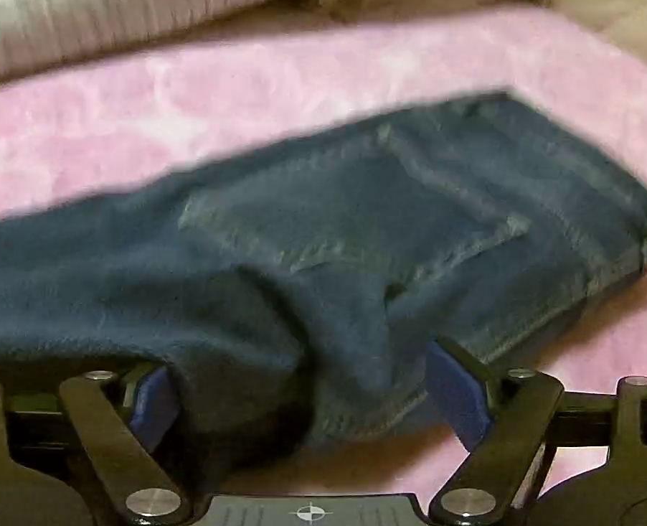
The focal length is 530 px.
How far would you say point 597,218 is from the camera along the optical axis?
28.1cm

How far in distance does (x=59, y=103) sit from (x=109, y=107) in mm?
51

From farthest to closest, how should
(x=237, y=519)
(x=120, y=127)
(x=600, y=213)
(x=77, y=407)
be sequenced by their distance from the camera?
1. (x=120, y=127)
2. (x=600, y=213)
3. (x=77, y=407)
4. (x=237, y=519)

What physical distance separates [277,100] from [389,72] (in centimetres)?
12.8

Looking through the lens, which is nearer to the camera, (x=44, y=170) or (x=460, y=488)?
(x=460, y=488)

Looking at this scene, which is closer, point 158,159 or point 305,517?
point 305,517

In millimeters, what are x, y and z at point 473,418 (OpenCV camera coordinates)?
(28, 29, 94)

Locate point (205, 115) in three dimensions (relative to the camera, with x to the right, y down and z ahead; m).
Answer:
(-0.097, -0.120, 0.420)

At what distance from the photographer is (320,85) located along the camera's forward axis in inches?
18.38

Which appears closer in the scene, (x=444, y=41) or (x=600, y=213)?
(x=600, y=213)

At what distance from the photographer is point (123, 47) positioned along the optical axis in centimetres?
50.1

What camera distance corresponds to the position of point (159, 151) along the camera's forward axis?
380 mm

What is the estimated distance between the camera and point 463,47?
570 millimetres

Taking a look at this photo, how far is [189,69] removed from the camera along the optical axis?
1.555 ft

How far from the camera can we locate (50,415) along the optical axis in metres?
0.079

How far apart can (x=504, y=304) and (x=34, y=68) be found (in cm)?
47.5

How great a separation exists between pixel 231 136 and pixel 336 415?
265 millimetres

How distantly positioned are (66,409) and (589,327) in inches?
11.03

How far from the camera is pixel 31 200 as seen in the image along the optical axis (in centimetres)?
32.9

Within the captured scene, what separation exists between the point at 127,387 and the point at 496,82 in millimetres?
506

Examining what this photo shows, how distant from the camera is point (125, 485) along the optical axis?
62 millimetres

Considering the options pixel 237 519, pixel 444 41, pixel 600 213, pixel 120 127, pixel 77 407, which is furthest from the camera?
pixel 444 41

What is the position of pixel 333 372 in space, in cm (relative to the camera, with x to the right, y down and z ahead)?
(0.4, 4.1, 19.9)
